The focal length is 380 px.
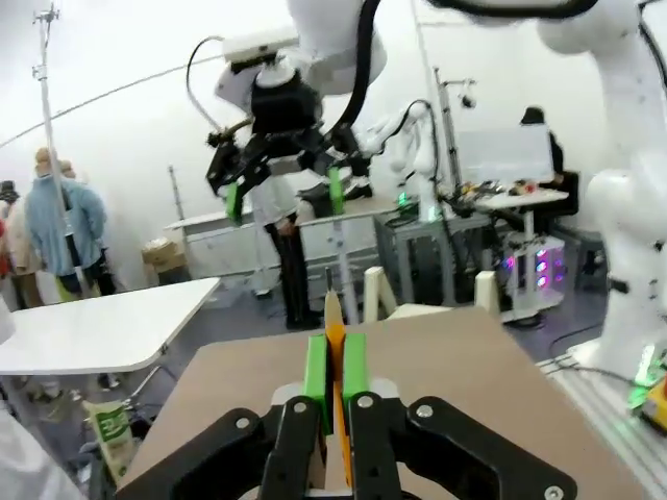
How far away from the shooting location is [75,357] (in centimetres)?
76.4

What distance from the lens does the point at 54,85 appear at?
11.510 feet

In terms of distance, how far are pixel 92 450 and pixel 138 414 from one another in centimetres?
51.3

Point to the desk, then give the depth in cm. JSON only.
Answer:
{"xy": [438, 355], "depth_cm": 59.5}

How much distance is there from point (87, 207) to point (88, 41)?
2.950 metres

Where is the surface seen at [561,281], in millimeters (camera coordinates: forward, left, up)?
(2462, -1679, -185)

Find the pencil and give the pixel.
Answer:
[334, 318]

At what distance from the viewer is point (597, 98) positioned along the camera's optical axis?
254.3 centimetres

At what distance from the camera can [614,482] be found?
263 millimetres

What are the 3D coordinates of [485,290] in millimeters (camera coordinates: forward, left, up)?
(986, -414, -92)

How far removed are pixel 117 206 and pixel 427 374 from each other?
441.8 centimetres

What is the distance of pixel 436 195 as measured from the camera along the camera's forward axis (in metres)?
2.107

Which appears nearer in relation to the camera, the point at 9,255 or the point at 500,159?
the point at 500,159

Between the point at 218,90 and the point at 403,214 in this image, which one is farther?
the point at 403,214

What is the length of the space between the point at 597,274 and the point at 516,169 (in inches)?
47.18

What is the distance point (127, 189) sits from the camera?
3897 millimetres

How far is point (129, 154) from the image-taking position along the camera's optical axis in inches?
149.47

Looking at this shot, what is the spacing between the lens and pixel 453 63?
3.510 meters

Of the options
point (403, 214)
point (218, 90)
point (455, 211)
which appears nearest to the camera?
point (218, 90)
